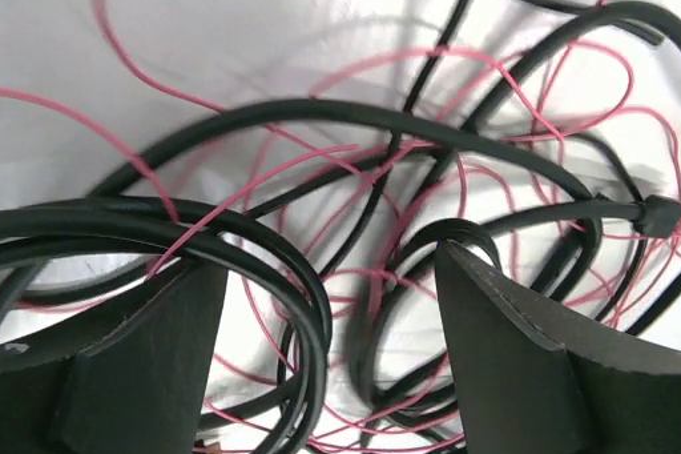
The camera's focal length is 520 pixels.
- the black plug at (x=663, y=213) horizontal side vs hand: right
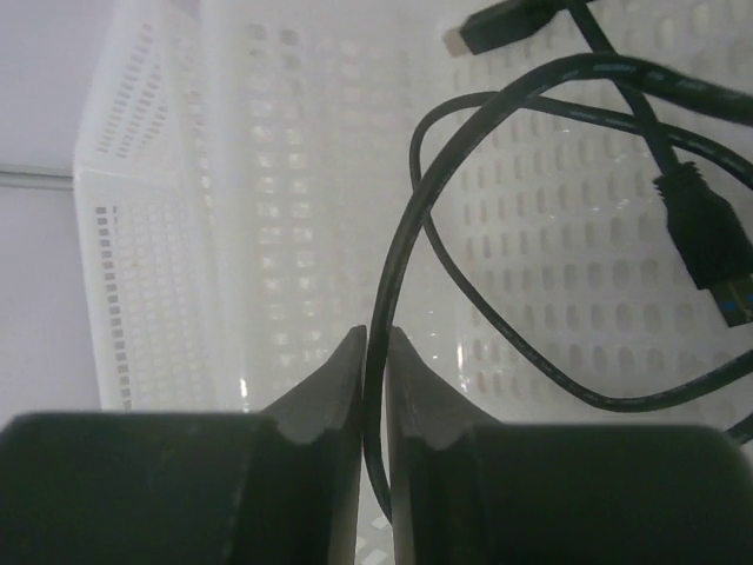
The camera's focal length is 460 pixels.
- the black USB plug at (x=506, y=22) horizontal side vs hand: right
